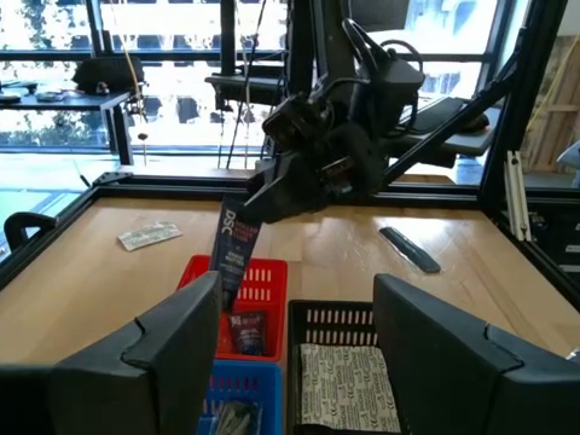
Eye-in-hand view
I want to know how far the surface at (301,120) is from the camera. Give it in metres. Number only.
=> 0.398
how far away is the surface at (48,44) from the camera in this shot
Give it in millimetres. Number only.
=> 2941
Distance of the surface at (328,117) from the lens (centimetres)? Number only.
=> 40.7
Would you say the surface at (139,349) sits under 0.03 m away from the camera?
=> No
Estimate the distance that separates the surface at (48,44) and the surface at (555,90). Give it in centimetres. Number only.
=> 397.7
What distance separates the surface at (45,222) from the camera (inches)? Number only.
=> 22.7
